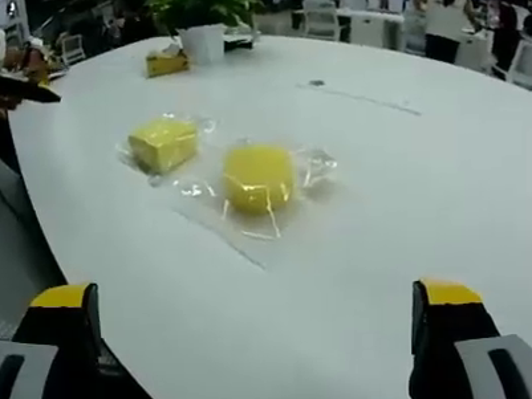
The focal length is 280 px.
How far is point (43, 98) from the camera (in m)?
0.326
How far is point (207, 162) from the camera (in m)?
0.374
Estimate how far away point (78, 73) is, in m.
1.161
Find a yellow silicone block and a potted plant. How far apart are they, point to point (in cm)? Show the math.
Yellow silicone block: at (256, 171), depth: about 28.1 cm
Potted plant: at (203, 3), depth: about 73.1 cm
Difference across the image: about 51.2 cm
Depth difference = 73.1 - 28.1 = 45.0 cm
Straight-line distance = sqrt(difference across the image^2 + depth difference^2) = sqrt(51.2^2 + 45.0^2) = 68.2 cm
